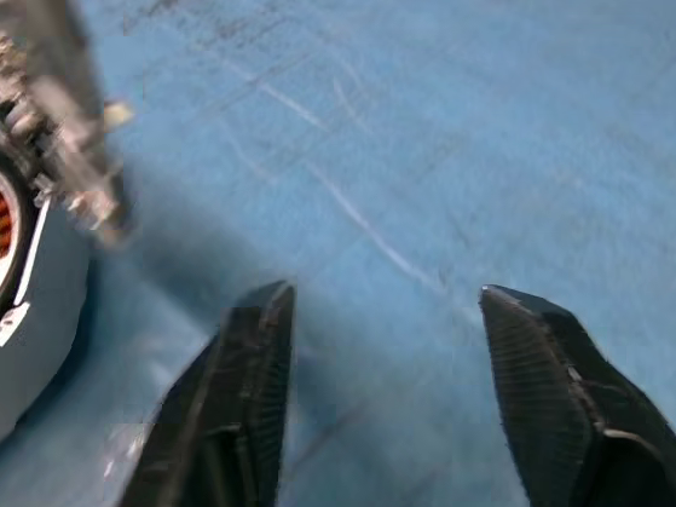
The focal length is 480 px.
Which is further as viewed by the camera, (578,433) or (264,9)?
(264,9)

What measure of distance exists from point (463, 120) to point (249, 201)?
0.086 metres

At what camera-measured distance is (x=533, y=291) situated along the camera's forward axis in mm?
136

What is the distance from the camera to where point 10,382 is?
0.103 metres

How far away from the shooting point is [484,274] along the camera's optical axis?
0.140 metres

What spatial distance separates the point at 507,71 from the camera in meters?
0.194

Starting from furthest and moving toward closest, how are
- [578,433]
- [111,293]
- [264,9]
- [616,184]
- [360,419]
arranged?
[264,9] → [616,184] → [111,293] → [360,419] → [578,433]

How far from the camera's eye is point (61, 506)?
0.105 m

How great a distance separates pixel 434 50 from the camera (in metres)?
0.204

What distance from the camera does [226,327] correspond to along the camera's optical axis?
79 millimetres

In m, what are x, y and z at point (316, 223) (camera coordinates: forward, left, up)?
(0.152, 0.007, 0.010)

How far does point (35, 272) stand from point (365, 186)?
0.099 m

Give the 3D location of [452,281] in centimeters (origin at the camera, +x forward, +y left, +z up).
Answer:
(13.9, -3.3, -0.8)

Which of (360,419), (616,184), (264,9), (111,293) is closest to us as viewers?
(360,419)

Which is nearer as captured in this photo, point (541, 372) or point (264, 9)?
point (541, 372)

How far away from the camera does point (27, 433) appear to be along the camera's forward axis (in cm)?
11.4

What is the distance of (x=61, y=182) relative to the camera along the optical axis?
4.39 inches

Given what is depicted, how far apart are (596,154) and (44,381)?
18.3cm

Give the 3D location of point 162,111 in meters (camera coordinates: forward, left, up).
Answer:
(0.183, 0.068, 0.055)

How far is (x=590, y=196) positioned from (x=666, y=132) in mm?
48

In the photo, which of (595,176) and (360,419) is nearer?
(360,419)

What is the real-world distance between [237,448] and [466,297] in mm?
90
